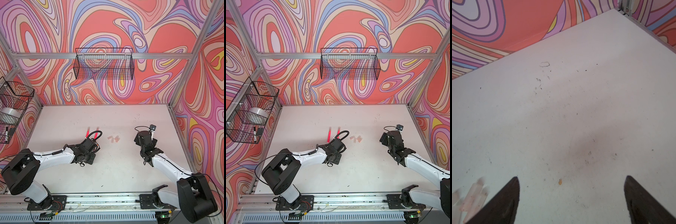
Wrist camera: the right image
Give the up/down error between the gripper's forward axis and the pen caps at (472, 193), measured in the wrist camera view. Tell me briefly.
Looks like 12.7 centimetres down.
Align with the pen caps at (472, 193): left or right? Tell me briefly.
Confirmed: left.
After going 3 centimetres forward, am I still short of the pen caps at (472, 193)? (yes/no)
yes
